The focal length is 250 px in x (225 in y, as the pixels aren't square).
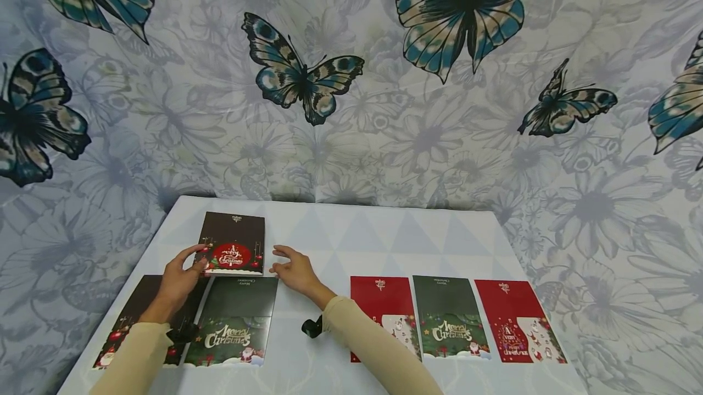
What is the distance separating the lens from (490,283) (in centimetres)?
66.5

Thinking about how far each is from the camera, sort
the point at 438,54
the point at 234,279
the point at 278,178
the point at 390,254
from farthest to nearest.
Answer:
1. the point at 278,178
2. the point at 390,254
3. the point at 234,279
4. the point at 438,54

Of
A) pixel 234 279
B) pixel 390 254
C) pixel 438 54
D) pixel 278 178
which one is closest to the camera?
pixel 438 54

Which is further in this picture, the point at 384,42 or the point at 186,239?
the point at 186,239

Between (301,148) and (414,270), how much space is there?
467 millimetres

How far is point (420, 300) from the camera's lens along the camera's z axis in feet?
3.084

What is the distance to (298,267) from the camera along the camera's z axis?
0.523m

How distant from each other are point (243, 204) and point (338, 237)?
0.311 metres

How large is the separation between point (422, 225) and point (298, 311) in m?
0.437

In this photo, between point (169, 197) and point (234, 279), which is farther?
point (169, 197)

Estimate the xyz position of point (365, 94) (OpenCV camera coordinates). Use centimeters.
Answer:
(2.7, -24.4, 54.1)

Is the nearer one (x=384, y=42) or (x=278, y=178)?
(x=384, y=42)

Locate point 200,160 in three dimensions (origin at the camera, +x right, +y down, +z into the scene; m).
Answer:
(-0.375, -0.102, 0.628)

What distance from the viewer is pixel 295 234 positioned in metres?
0.714

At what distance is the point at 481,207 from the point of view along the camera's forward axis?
0.882 metres

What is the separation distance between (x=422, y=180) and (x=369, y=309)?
1.336ft

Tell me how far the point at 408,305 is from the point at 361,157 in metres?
0.429

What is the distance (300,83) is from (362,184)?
355 millimetres

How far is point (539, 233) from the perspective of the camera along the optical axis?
2.197 ft

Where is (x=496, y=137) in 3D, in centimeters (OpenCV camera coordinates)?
(34.7, -16.1, 61.4)

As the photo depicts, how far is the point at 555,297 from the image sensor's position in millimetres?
598

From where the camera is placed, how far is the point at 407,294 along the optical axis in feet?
2.064

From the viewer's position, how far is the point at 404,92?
510 mm
